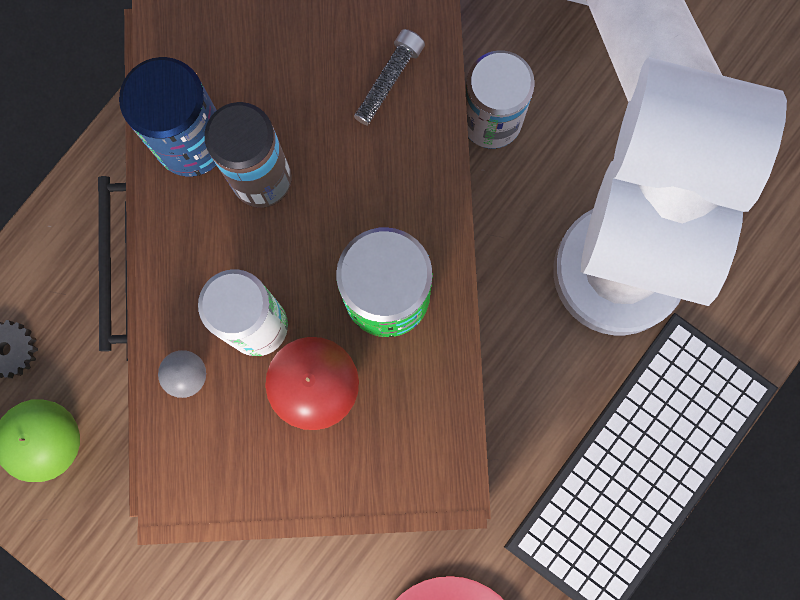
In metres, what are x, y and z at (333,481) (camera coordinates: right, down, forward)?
(-0.056, 0.154, 0.913)

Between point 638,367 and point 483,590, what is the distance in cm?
27.7

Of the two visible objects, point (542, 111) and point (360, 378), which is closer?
point (360, 378)

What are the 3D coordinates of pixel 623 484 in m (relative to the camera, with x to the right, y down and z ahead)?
(0.227, 0.188, 1.096)

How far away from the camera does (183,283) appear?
0.940 m

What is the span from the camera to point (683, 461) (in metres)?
1.102

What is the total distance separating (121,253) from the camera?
1.154 m

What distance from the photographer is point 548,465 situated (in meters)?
1.116

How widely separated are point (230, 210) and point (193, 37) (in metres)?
0.164

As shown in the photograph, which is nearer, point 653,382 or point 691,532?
point 653,382

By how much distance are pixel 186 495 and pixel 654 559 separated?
481 mm

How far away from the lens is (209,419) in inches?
36.29

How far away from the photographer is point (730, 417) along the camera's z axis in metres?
1.105

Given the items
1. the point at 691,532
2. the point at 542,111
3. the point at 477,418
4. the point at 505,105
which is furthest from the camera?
the point at 691,532

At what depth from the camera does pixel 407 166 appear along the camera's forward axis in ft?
3.128

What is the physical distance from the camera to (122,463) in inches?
44.13

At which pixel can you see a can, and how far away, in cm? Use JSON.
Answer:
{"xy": [242, 312], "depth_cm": 80.0}

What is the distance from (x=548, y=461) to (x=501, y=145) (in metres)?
0.338
